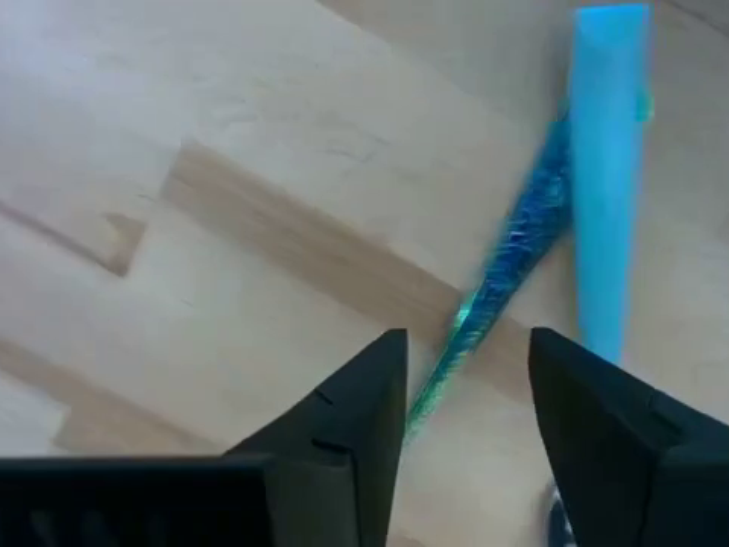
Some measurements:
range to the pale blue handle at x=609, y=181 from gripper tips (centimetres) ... 5.0
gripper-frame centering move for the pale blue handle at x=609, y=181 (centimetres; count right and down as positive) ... (3.0, -3.5)
